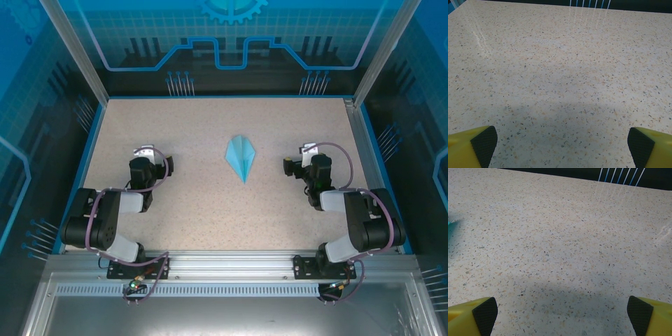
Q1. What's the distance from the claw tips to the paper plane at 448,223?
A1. 24.4 cm

